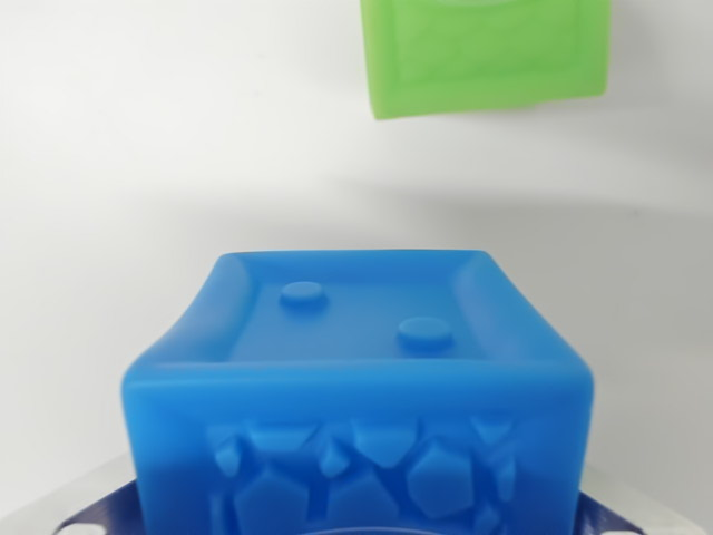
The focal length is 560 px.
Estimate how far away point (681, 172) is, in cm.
18.2
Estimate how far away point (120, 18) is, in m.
0.170
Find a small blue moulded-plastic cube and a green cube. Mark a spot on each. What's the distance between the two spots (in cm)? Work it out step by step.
Small blue moulded-plastic cube: pixel (328, 390), depth ≈ 6.8 cm
Green cube: pixel (441, 56), depth ≈ 12.7 cm
Difference across the image ≈ 6.6 cm
Depth difference = 12.7 - 6.8 = 5.9 cm
Straight-line distance = sqrt(difference across the image^2 + depth difference^2) = sqrt(6.6^2 + 5.9^2) = 8.9 cm
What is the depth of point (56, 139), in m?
0.180
